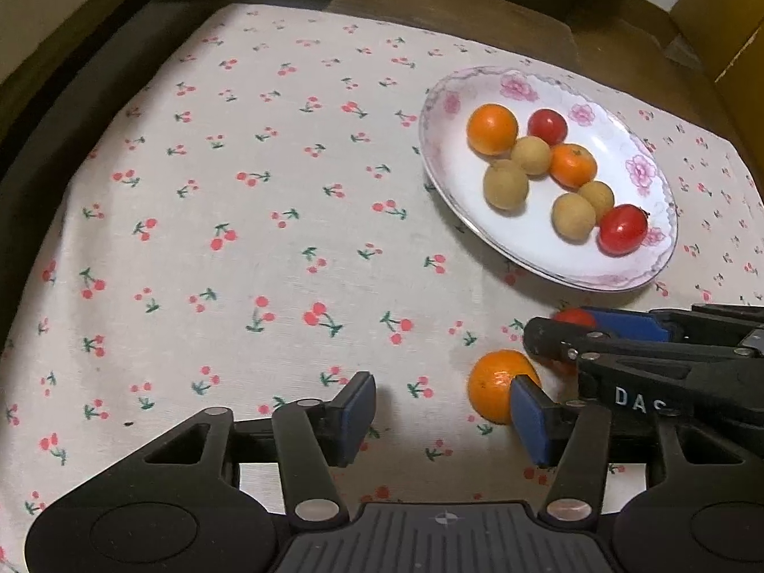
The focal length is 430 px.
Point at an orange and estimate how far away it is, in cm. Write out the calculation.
Pixel: (492, 375)
Edge pixels: (476, 411), (523, 355)
Size in the image = √((523 - 476)² + (411 - 355)²) = 73 px
Real size ≈ 3.4 cm
Distance = focal length × real size / size in the image = 430 × 3.4 / 73 = 20.0 cm
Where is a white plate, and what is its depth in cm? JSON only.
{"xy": [527, 238], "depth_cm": 25.2}
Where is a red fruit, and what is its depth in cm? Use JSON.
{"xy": [547, 124], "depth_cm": 28.0}
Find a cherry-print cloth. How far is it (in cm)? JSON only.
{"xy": [254, 241], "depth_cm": 20.6}
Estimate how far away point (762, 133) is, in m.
0.773
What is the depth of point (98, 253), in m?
0.168
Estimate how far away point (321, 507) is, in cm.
6.2
